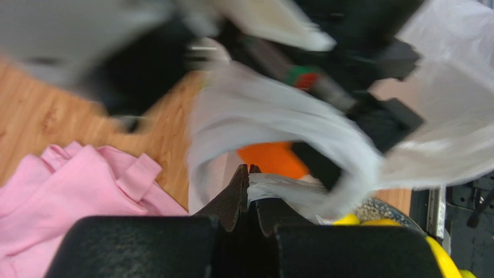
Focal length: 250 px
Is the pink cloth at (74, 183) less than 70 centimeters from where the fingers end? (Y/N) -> Y.
